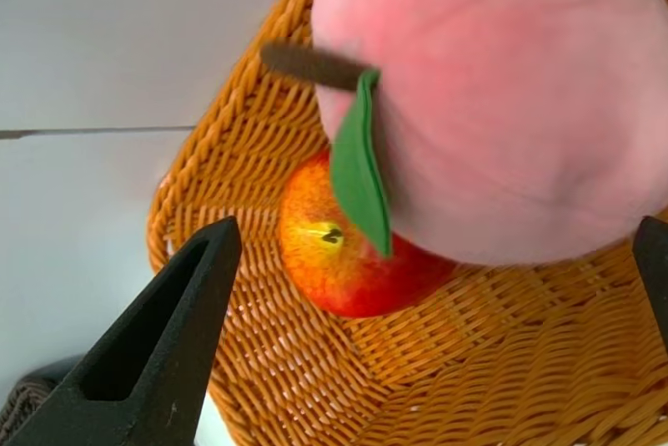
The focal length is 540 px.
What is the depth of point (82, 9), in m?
0.171
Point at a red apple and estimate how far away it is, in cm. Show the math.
Location: (362, 285)
Opposite edges: (283, 193), (408, 306)
Apparent size = √((408 - 283)² + (306 - 193)²) = 169 px
True size ≈ 7.3 cm
Distance from the camera = focal length · true size / apparent size = 540 · 7.3 / 169 = 23.3 cm
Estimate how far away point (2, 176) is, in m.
0.223
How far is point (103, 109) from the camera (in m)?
0.216
